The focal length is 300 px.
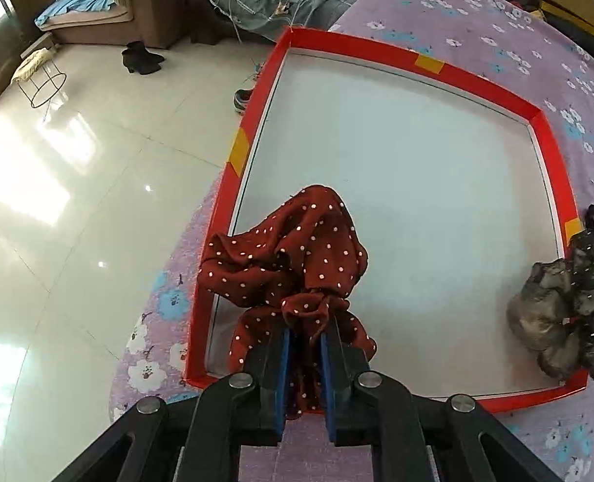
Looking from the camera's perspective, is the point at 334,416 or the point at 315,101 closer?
the point at 334,416

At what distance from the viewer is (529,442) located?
0.432 feet

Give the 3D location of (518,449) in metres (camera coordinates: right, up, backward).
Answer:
(0.051, -0.049, -0.043)

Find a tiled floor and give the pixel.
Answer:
(39, 210)

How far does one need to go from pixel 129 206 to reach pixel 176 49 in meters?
1.052

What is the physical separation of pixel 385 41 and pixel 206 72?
1348mm

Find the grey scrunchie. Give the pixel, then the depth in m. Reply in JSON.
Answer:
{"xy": [558, 303], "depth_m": 0.123}

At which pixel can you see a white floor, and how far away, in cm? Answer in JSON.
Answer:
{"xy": [406, 190], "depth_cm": 18.7}

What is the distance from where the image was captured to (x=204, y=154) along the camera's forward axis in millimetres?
1127

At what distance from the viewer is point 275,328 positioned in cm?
10.8

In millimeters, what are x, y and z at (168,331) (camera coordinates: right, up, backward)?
(-75, -53, -158)

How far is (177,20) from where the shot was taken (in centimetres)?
126.9

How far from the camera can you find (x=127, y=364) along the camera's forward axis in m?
0.153

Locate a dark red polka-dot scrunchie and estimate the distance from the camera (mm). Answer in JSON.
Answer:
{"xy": [288, 254], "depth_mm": 119}

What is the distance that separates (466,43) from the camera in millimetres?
283

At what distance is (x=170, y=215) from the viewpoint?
103.6 cm

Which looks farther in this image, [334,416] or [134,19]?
[134,19]

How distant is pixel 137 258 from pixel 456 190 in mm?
1054

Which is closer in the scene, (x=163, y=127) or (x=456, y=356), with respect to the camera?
(x=456, y=356)

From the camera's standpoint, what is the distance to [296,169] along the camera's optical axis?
0.186 m

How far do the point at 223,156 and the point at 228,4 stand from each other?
775 millimetres
